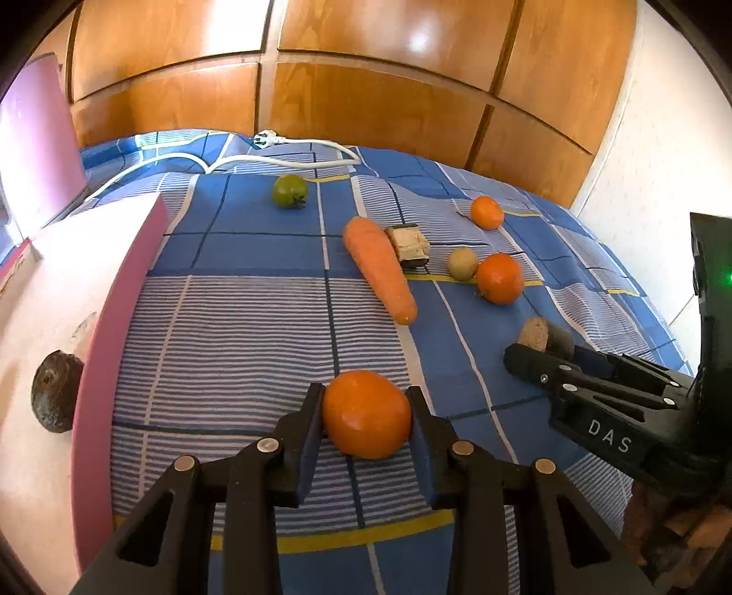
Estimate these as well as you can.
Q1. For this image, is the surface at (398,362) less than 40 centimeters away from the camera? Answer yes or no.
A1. yes

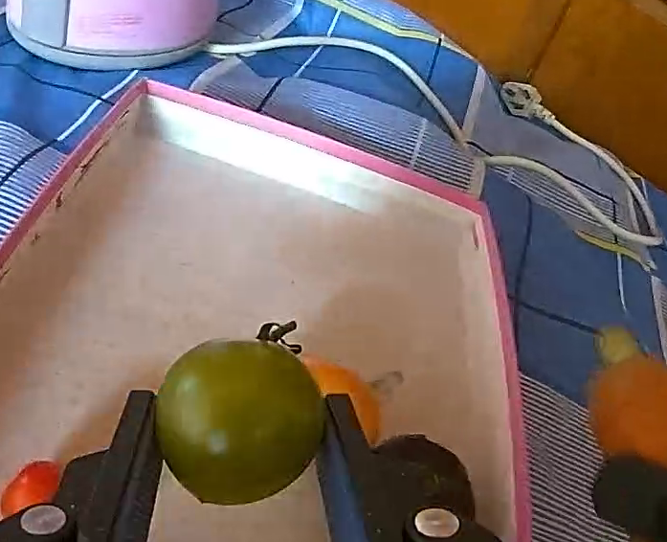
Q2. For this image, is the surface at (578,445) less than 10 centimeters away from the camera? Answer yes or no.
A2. no

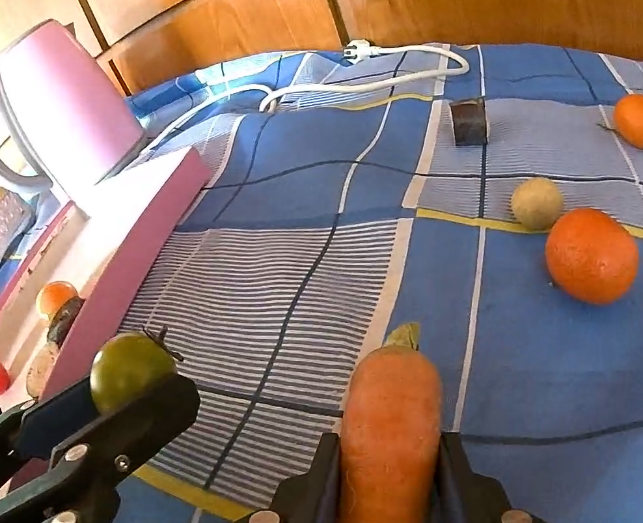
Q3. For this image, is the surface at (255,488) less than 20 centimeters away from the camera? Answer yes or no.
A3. yes

